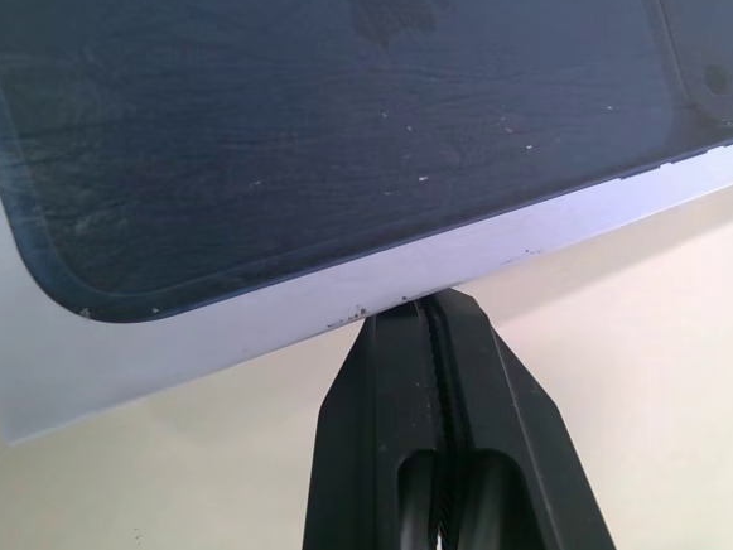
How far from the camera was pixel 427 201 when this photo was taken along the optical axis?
8.7cm

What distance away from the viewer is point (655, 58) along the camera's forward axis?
113mm

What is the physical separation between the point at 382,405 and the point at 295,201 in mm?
35

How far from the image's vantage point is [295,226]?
7.9 centimetres

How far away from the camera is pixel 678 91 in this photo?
0.114 meters

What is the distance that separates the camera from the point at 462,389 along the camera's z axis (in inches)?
2.62

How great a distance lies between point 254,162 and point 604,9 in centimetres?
8.7

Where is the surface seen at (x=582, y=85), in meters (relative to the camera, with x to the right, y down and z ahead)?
(0.046, -0.040, 0.104)

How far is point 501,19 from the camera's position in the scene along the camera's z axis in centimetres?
9.7

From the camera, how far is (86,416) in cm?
6.9

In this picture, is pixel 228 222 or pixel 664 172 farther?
pixel 664 172

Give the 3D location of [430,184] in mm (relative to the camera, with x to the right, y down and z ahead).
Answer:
(11, -16, 88)

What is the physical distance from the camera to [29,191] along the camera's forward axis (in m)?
0.070

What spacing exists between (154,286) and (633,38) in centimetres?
11.4

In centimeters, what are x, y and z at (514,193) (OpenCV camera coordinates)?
(2.8, -1.5, 9.4)

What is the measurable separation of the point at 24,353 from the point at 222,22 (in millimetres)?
57

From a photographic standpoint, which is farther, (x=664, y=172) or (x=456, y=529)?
(x=664, y=172)

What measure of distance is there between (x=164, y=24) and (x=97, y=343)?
49 millimetres

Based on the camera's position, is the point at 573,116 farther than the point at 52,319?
Yes

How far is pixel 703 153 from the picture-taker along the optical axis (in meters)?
0.110
